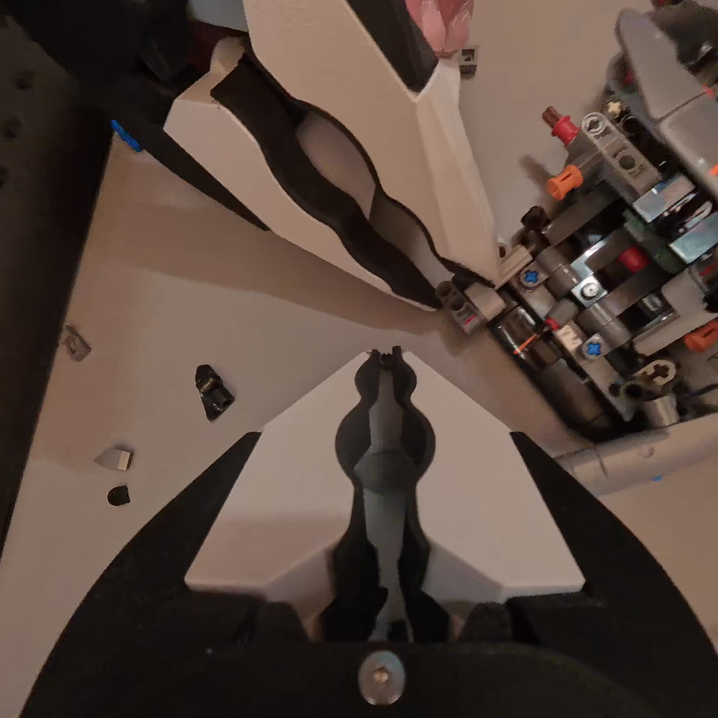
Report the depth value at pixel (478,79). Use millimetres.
172
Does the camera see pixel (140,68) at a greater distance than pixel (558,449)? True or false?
False.
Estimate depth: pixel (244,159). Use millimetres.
127
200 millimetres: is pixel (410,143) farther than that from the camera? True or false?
False.
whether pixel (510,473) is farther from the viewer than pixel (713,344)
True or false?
False.
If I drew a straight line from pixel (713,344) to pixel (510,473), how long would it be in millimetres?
79
